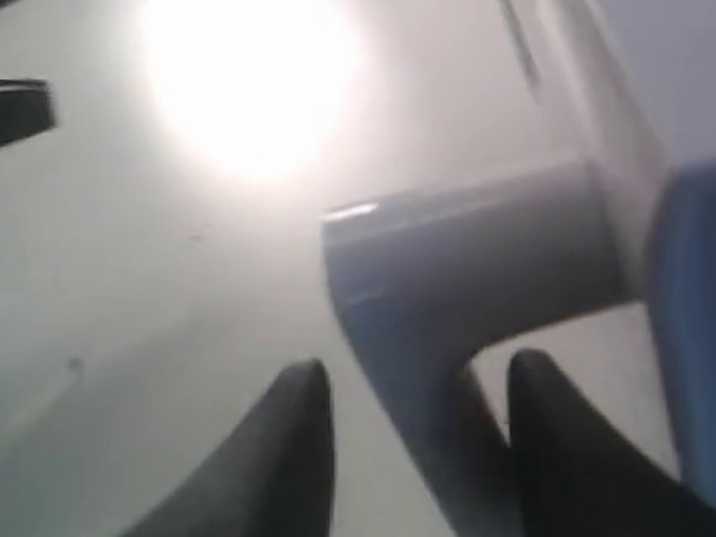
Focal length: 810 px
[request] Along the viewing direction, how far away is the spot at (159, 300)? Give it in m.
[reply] 0.487 m.
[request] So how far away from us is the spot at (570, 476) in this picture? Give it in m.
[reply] 0.087 m.
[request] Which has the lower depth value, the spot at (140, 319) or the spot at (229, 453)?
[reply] The spot at (229, 453).
